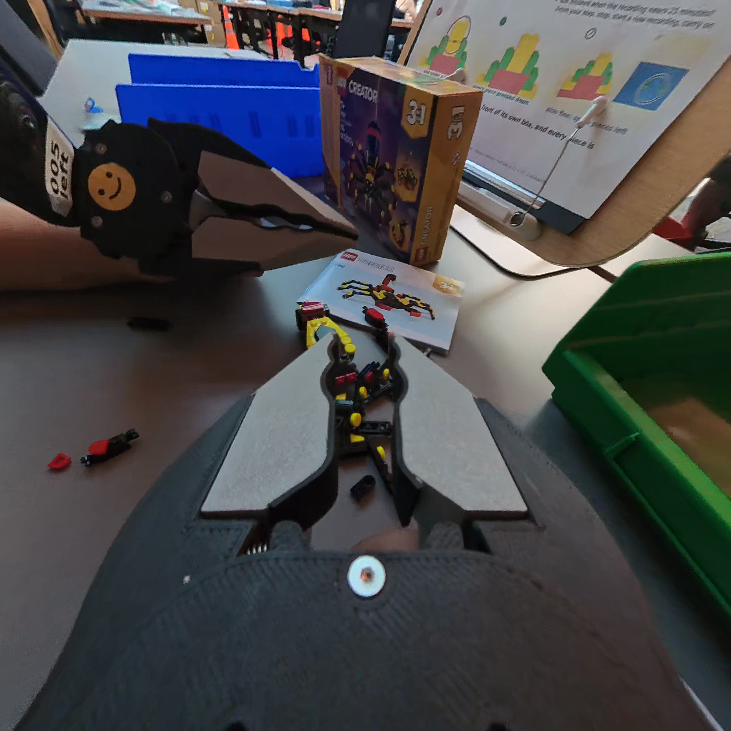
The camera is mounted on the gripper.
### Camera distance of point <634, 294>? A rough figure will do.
17 cm

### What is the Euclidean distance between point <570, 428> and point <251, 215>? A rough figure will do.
26 cm

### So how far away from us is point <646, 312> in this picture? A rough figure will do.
18 cm

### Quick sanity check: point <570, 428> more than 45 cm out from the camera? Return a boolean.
false

